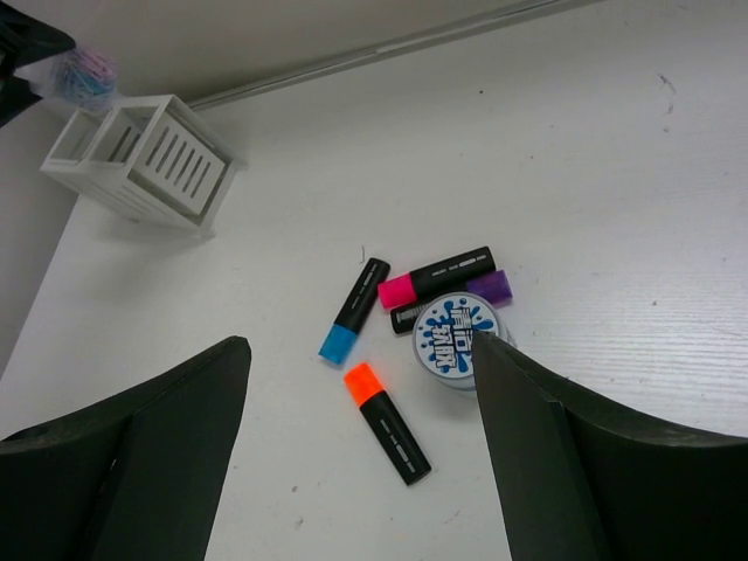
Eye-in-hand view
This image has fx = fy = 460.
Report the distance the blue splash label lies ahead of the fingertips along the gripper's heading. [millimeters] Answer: The blue splash label is 102mm ahead.
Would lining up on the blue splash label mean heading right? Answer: yes
